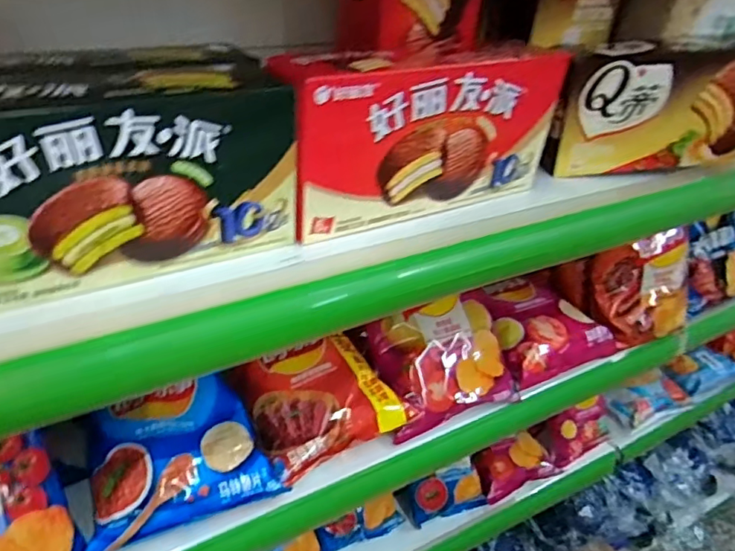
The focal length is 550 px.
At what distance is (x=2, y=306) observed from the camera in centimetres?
30.9

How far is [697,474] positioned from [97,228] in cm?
149.2

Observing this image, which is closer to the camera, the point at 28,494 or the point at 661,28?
the point at 28,494

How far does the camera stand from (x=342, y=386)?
550 millimetres

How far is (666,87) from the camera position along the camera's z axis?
539 millimetres

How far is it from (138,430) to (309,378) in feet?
0.557

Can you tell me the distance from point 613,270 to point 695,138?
0.201 meters

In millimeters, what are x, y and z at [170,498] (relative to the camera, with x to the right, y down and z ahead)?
(-161, 183, 429)

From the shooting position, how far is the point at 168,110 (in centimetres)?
31.1

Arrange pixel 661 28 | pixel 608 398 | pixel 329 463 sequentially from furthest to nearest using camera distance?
pixel 608 398 > pixel 661 28 > pixel 329 463

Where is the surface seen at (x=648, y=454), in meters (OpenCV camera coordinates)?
(0.598, 0.389, 1.206)

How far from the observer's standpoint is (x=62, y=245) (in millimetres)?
307

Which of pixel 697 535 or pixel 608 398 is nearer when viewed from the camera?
pixel 608 398

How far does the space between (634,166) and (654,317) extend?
268 mm

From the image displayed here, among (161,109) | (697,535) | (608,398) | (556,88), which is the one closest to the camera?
(161,109)

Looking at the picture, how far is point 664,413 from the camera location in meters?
1.040

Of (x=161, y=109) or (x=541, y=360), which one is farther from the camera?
(x=541, y=360)

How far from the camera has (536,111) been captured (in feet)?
1.590

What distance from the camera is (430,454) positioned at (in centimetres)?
74.6

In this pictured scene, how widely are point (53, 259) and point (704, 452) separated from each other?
1601mm

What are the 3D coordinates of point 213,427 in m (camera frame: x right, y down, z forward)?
(-0.141, 0.139, 0.485)

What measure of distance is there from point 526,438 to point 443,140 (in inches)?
24.43

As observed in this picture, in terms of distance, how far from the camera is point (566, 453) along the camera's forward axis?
0.916 metres
